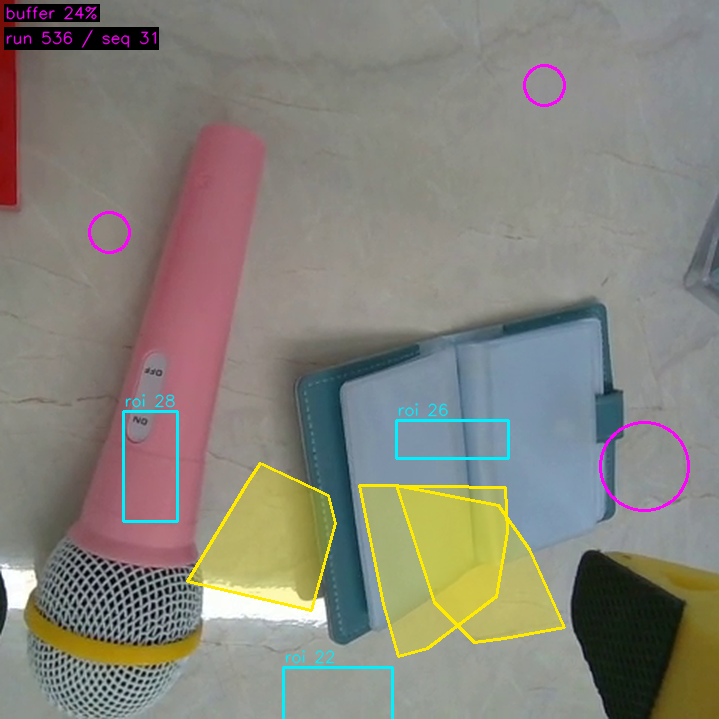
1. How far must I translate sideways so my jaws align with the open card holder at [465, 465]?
7.3 cm right
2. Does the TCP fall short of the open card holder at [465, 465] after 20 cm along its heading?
no
